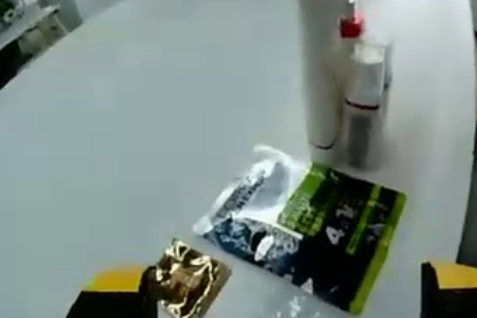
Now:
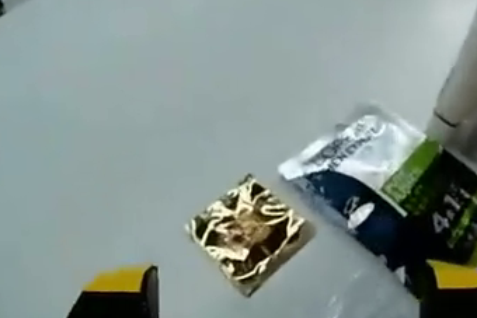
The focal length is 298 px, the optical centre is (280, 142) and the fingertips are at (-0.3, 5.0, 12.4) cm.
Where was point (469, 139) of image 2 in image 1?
[350, 153]
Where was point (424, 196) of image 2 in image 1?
[316, 217]
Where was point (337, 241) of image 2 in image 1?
[249, 273]
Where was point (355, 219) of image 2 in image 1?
[260, 251]
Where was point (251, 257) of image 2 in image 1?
[189, 301]
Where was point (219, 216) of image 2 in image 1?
[160, 276]
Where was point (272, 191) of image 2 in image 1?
[193, 247]
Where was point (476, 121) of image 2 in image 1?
[347, 137]
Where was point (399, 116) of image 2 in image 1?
[284, 154]
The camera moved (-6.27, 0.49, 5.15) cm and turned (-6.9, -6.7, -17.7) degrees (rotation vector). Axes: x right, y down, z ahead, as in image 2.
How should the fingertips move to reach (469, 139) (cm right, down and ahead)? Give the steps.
Same point in image 1: (350, 153)
Lens distortion: too large to triangulate
Estimated depth ≈ 21.0 cm
Right of the camera ≈ 15.6 cm
Down from the camera ≈ -0.2 cm
From the fingertips = (right, down, depth) − fingertips = (15.6, -0.2, 21.0) − (-0.3, 5.0, 12.4) = (15.9, -5.2, 8.6) cm
Between the fingers? no
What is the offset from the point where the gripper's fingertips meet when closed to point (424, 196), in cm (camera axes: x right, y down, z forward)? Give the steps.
Same point in image 1: (316, 217)
Lens distortion: too large to triangulate
Estimated depth ≈ 20.1 cm
Right of the camera ≈ 10.8 cm
Down from the camera ≈ 4.1 cm
From the fingertips = (right, down, depth) − fingertips = (10.8, 4.1, 20.1) − (-0.3, 5.0, 12.4) = (11.1, -0.9, 7.7) cm
Between the fingers? no
